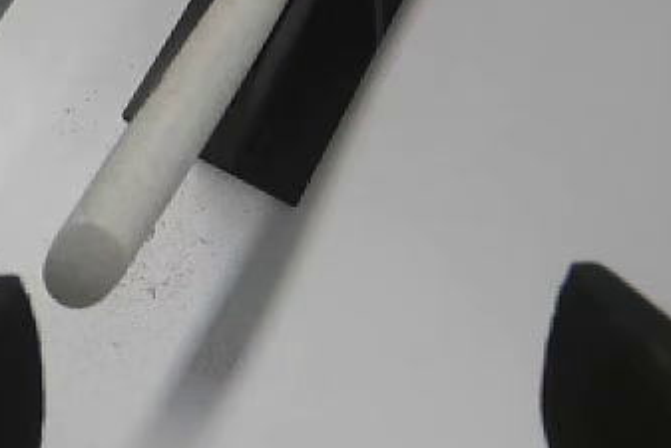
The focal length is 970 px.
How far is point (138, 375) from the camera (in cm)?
35.8
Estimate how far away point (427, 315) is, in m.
0.379
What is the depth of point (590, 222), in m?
0.398
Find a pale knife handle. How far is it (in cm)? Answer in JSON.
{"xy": [114, 218], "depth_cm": 22.5}
